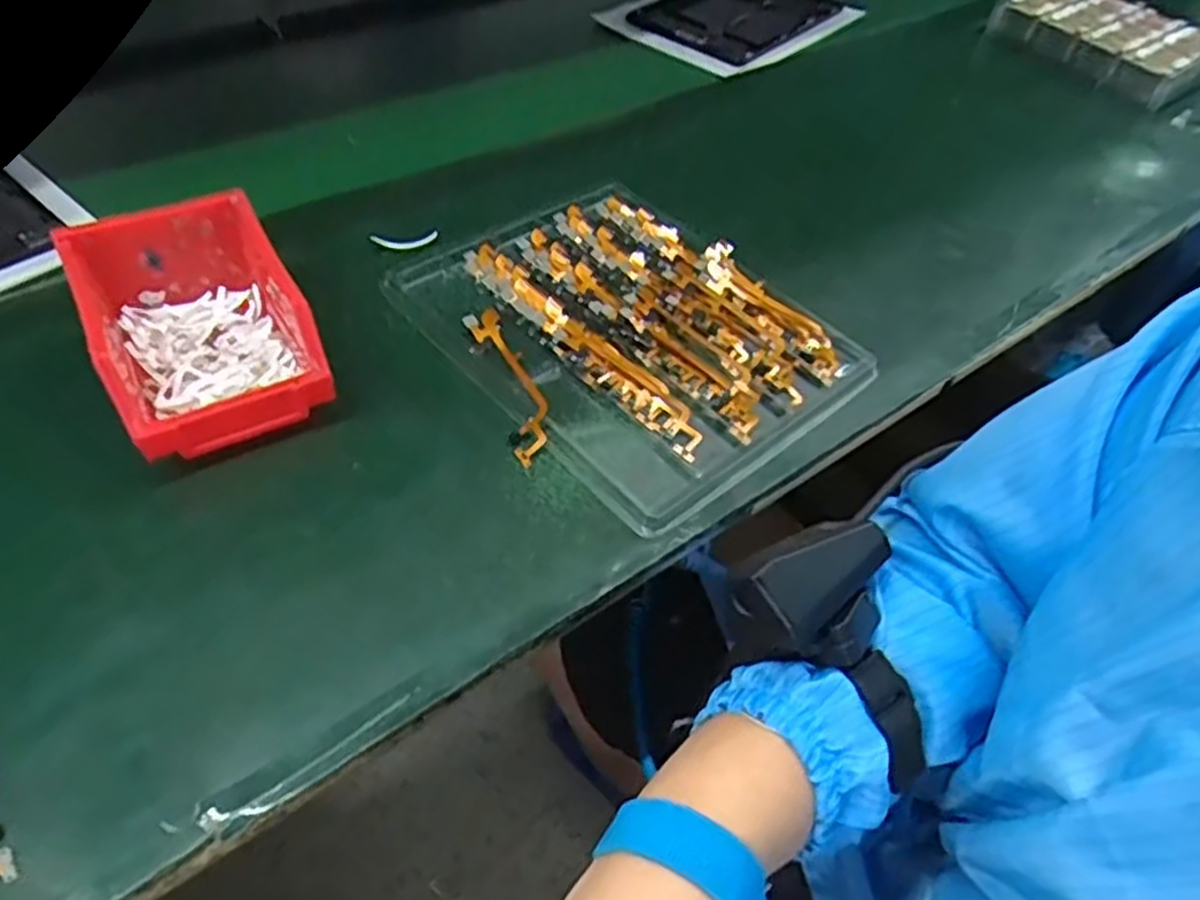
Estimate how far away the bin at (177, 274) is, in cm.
46.5
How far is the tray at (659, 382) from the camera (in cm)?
55.0
